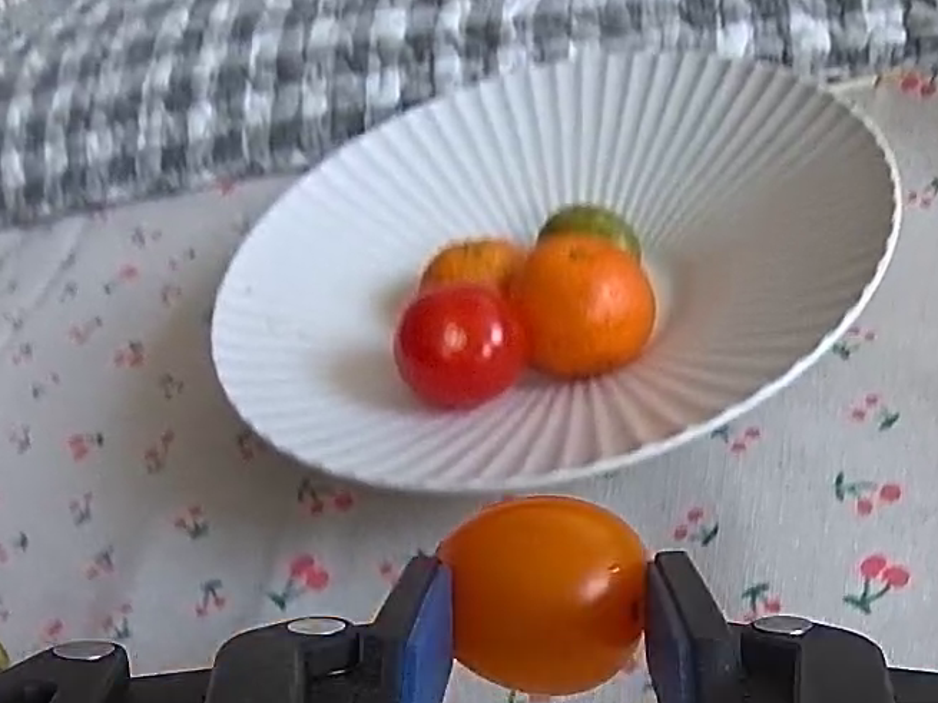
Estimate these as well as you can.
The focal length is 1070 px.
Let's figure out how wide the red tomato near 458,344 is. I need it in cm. It's about 3.6 centimetres across.
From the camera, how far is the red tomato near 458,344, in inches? The camera is 11.3 inches from the red tomato near 458,344.
